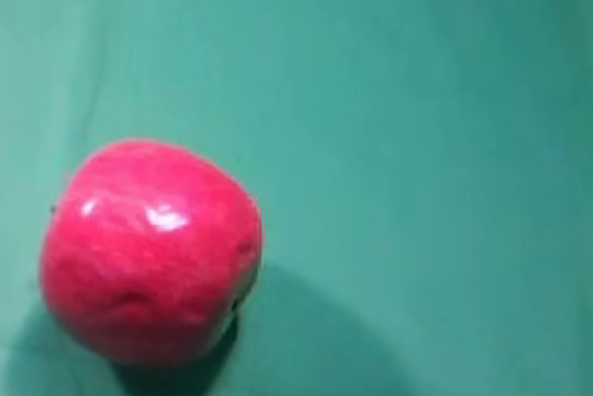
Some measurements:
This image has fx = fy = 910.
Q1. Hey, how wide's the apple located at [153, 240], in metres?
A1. 0.072 metres.

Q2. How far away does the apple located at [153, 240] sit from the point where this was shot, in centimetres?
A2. 29.5 centimetres.

